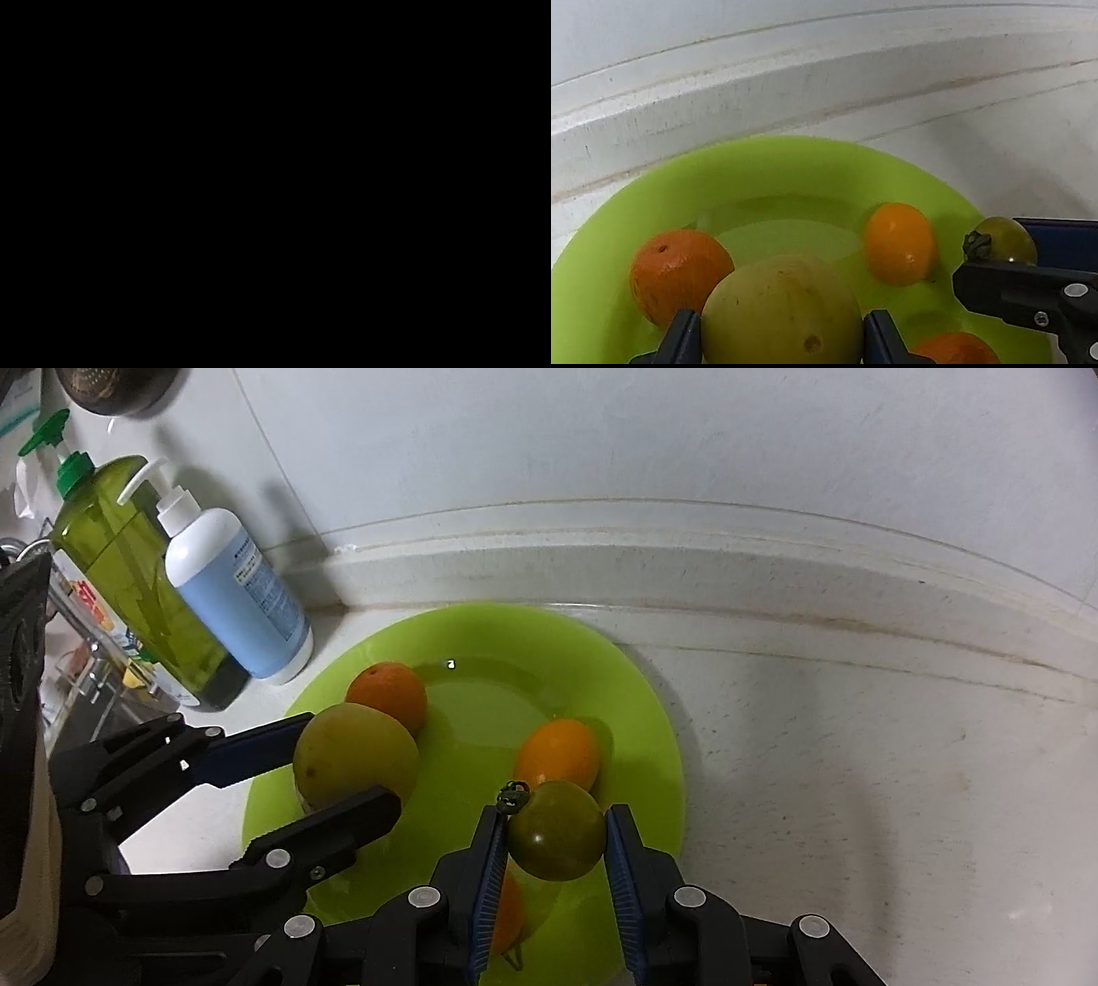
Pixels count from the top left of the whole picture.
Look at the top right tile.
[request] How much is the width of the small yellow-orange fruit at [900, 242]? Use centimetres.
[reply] 3.2 centimetres
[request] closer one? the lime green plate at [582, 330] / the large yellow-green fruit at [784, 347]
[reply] the large yellow-green fruit
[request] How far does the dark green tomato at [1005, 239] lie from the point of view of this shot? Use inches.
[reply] 5.0 inches
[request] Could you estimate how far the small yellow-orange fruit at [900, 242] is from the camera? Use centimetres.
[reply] 16.7 centimetres
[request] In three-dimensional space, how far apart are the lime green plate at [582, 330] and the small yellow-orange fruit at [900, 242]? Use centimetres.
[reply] 13.6 centimetres
